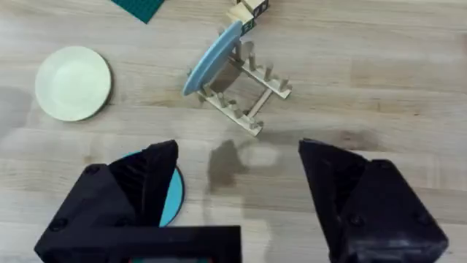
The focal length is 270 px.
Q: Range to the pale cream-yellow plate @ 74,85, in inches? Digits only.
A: 15.9
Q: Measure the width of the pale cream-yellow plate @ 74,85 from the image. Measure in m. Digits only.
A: 0.116
